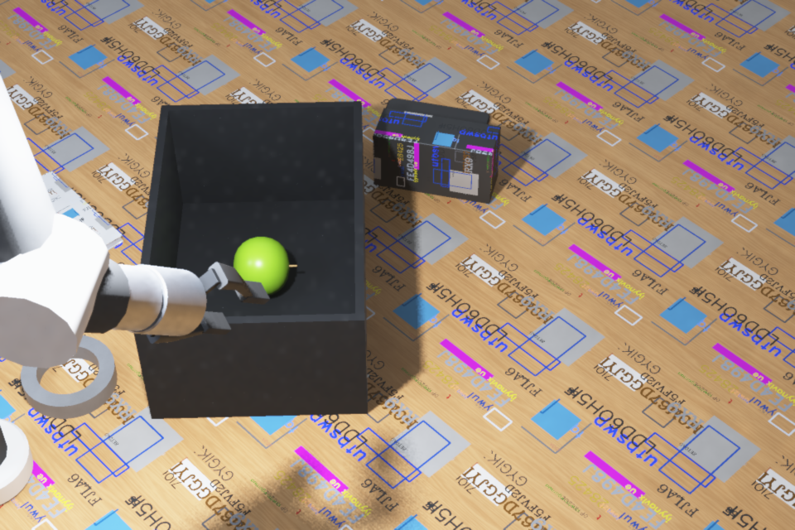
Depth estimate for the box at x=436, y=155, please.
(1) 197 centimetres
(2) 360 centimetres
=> 1
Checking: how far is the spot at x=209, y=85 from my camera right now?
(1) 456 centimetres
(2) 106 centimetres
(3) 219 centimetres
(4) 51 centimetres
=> 3
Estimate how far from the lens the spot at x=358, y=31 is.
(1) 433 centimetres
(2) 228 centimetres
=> 2
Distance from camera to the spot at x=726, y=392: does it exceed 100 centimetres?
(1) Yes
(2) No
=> 1
